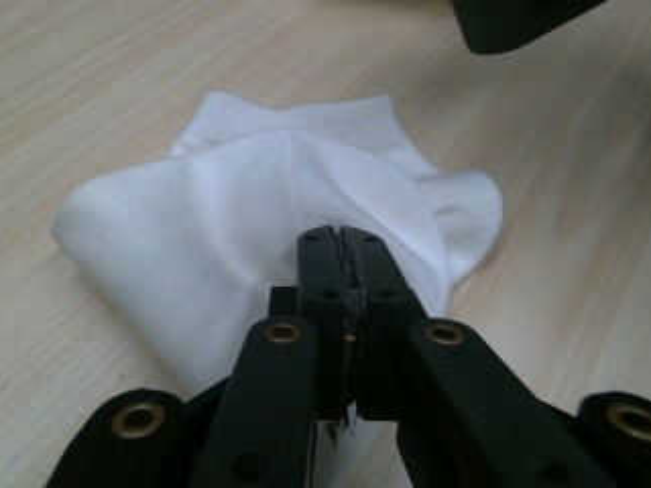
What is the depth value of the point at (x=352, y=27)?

18.0 centimetres.

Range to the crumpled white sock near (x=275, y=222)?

9.8 centimetres.

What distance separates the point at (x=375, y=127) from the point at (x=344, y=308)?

8.9 centimetres.

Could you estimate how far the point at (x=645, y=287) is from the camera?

13.3 centimetres.

